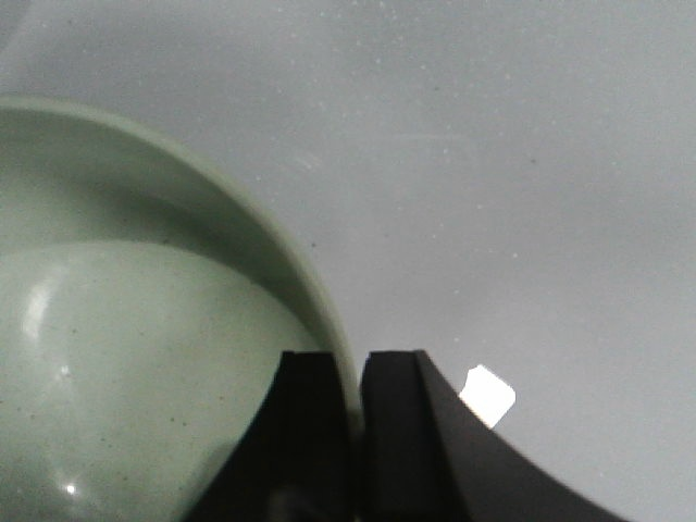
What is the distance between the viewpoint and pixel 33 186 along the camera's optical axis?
5.39 inches

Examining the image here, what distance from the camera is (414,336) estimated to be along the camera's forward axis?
157mm

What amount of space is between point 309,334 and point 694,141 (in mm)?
115

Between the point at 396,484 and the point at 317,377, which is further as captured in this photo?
the point at 317,377

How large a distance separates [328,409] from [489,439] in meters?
0.026

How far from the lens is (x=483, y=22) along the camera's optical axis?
0.142 meters

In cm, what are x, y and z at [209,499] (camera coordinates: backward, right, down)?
(-7.1, -1.8, 3.3)

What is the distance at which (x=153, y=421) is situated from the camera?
0.155 m

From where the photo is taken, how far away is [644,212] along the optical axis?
144mm

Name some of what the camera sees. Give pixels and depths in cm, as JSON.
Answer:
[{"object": "green bowl", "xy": [110, 327], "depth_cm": 15.4}]

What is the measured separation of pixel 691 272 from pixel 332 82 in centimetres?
11.0

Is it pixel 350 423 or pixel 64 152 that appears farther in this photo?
pixel 64 152

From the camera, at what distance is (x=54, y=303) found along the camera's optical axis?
152mm

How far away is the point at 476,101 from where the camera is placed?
145mm

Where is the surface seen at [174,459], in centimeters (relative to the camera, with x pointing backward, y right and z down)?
(-15.4, -4.8, 6.0)

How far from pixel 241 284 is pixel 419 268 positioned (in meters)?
0.051

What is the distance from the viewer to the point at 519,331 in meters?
0.153

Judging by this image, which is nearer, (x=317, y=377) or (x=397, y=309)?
(x=317, y=377)
